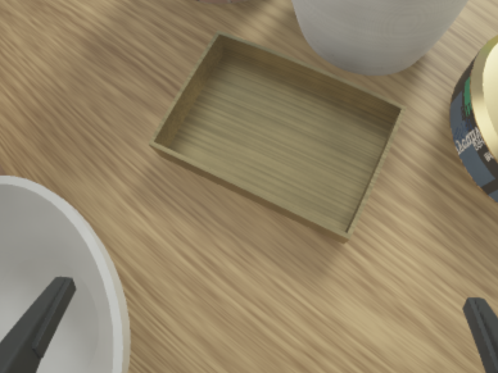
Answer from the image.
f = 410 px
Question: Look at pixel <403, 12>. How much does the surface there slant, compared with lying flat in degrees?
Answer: 89°

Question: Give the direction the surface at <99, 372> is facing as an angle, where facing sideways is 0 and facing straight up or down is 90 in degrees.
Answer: 47°

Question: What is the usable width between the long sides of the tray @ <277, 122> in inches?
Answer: 2.3 in

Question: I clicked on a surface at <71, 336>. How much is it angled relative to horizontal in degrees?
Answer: 0°

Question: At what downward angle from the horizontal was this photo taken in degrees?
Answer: 75°

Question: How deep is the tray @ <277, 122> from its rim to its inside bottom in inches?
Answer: 0.6 in

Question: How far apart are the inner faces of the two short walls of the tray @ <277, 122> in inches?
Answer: 3.5 in

